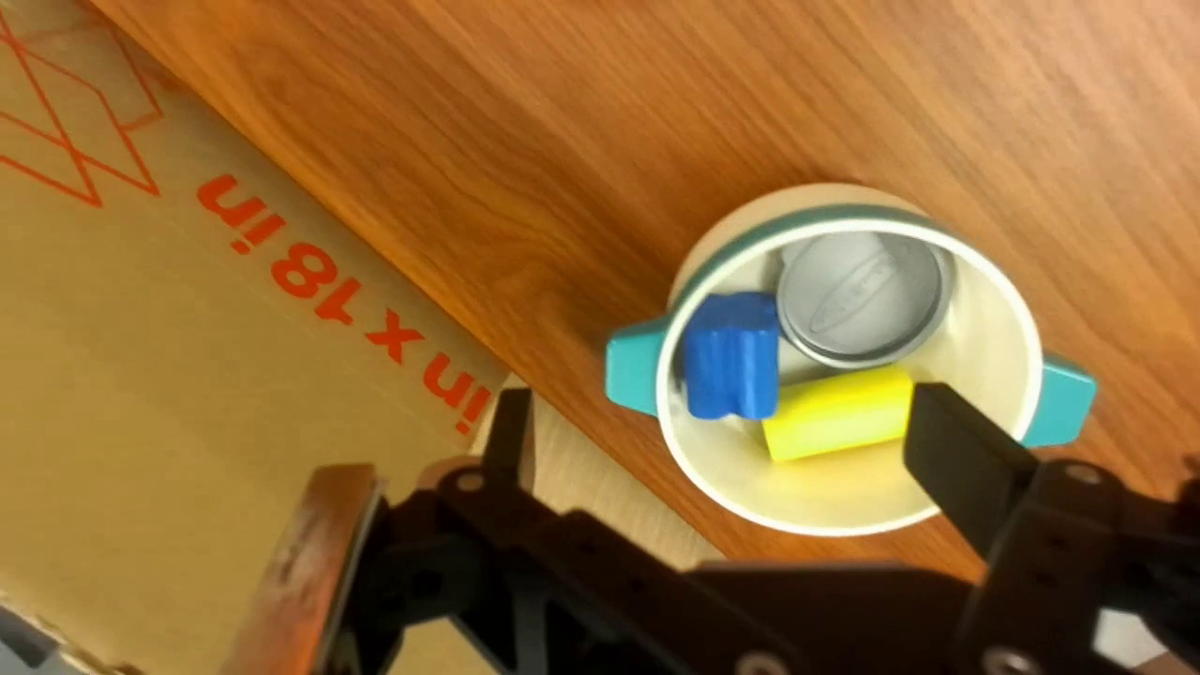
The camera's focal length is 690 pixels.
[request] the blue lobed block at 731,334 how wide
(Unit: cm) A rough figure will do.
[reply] Roughly 4cm.
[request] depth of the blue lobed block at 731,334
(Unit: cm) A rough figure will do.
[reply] Roughly 26cm.
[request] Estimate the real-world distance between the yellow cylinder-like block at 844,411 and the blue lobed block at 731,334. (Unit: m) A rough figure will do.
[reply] Roughly 0.06m.
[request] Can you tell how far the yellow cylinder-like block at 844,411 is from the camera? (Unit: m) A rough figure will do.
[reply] Roughly 0.28m.
